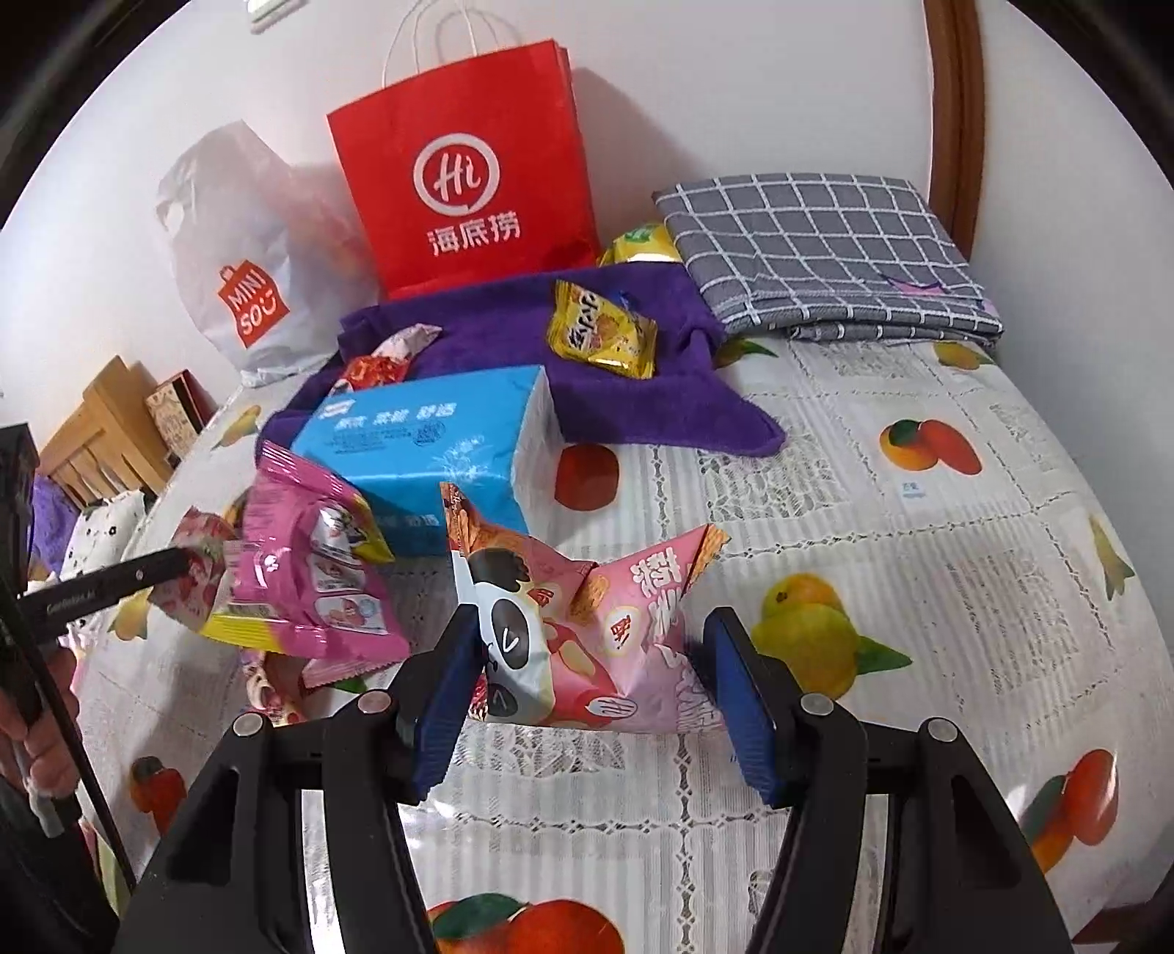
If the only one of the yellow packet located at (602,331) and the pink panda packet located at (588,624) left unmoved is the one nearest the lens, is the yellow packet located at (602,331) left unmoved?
no
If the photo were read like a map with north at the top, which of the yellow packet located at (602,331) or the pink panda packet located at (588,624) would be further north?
the yellow packet
